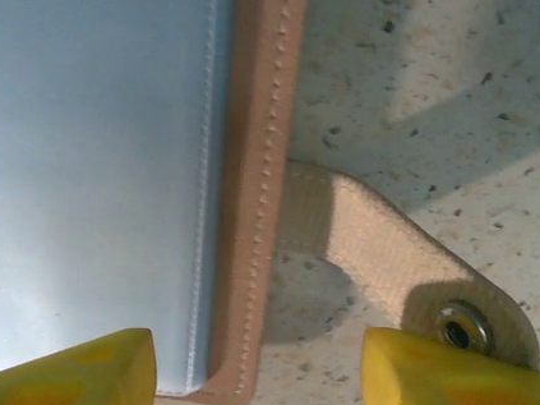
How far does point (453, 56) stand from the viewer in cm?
9.5

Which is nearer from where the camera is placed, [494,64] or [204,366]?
[494,64]

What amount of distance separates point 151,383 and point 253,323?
3.1cm

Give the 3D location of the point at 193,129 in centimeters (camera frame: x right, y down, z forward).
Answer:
(-1.4, -1.3, 9.0)

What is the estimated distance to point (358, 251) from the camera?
0.322ft

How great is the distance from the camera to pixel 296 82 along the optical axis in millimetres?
97

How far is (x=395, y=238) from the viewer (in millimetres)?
90

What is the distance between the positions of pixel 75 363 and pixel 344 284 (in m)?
0.063

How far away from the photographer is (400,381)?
0.235ft

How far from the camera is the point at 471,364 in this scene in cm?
7.6

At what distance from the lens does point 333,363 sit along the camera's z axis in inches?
5.11

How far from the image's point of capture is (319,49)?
0.308ft

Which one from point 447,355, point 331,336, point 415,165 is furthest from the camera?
point 331,336

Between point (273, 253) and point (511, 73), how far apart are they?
0.061 meters

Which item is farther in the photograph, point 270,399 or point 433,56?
point 270,399

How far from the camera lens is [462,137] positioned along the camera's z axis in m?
0.102

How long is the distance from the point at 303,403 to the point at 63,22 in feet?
0.358

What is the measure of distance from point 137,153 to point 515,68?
0.242 ft

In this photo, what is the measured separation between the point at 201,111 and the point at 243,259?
0.110 feet

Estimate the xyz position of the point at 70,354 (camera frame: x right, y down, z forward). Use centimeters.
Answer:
(-3.1, 2.4, 7.9)

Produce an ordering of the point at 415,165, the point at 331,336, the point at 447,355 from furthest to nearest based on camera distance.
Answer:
1. the point at 331,336
2. the point at 415,165
3. the point at 447,355

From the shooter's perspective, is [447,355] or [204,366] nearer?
[447,355]

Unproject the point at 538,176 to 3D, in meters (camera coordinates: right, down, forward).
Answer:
(0.056, -0.005, 0.106)
